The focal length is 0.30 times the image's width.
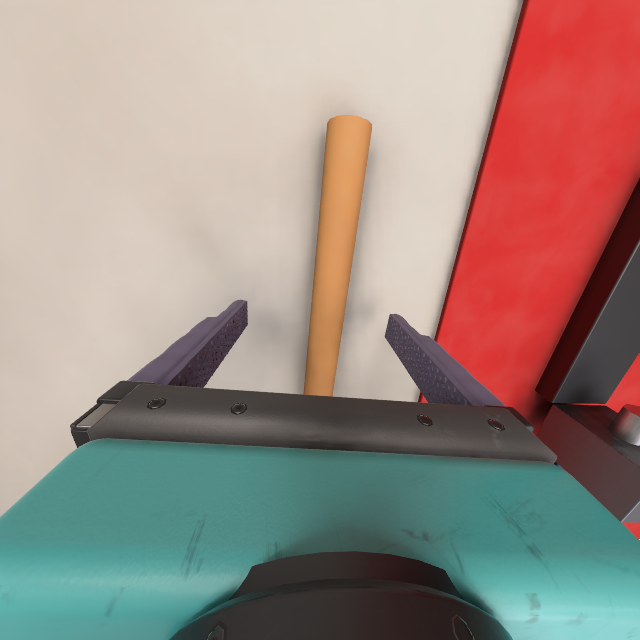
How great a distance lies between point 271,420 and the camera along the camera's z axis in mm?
66

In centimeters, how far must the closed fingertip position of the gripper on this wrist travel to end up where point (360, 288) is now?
6.9

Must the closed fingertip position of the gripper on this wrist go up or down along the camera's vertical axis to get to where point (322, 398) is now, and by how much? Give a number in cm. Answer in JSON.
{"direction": "down", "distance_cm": 2.7}

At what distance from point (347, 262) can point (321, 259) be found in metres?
0.024

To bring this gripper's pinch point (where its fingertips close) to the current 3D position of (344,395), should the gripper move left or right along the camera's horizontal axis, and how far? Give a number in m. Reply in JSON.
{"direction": "right", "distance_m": 0.034}

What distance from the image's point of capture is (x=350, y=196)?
0.183 metres

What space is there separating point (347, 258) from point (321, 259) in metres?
0.024

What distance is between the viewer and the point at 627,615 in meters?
0.039

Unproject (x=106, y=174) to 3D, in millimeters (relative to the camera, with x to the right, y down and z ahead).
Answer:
(-191, -130, 202)

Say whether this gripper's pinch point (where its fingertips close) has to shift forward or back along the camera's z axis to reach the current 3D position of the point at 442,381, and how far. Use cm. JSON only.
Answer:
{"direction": "back", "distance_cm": 8.7}

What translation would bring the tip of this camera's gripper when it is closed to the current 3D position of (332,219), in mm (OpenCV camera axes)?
(12, -84, -19)

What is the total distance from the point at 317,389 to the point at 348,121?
241 millimetres

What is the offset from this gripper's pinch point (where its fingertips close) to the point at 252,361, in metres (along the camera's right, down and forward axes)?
(-0.082, 0.052, 0.070)

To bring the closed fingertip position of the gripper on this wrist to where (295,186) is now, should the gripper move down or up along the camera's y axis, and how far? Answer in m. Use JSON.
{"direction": "up", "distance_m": 0.123}

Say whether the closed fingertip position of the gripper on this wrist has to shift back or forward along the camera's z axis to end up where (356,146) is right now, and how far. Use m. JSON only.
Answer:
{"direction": "back", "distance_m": 0.038}

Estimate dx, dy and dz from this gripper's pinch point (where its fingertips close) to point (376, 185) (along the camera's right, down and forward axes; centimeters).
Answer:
(5.4, -12.5, 0.2)

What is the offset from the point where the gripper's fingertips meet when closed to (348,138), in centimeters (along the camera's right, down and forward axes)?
(2.2, -13.4, -4.1)

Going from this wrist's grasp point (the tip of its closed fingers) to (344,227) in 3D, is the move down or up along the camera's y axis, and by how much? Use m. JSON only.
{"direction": "up", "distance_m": 0.078}

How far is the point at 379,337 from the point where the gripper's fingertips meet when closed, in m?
0.098

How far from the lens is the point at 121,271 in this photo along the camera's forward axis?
234mm
